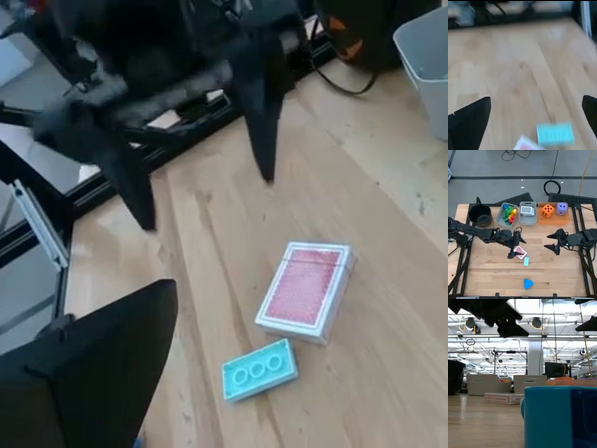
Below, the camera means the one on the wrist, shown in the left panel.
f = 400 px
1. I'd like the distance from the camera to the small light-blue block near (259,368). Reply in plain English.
The small light-blue block near (259,368) is at a depth of 34.0 cm.
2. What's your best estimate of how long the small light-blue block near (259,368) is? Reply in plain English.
In real life, the small light-blue block near (259,368) is about 6.7 cm long.
